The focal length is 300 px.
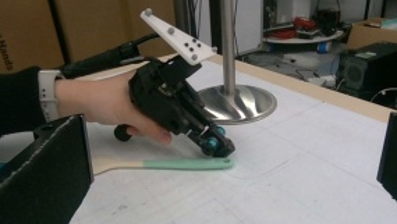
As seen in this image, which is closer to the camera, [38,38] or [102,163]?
[102,163]

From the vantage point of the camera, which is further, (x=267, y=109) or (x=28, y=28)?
(x=28, y=28)

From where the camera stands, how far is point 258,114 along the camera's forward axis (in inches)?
17.47

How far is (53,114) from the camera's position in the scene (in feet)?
1.115

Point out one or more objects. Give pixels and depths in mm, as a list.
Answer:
- spatula (184, 163): 352 mm

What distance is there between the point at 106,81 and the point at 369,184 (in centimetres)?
30.0

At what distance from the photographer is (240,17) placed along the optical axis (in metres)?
2.857

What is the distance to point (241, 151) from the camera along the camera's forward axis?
371mm

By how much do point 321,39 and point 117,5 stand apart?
79.48 inches

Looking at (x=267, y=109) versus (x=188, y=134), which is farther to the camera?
(x=267, y=109)

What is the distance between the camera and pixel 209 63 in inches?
27.54

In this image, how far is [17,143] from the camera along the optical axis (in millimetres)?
427

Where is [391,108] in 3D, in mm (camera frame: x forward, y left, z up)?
(1640, -1061, 23)

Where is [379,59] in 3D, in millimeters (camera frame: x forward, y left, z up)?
(1556, -942, 275)

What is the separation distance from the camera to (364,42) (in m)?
2.492

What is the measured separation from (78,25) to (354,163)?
1.748m

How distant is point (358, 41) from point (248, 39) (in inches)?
38.49

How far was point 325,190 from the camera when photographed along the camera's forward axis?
0.298 metres
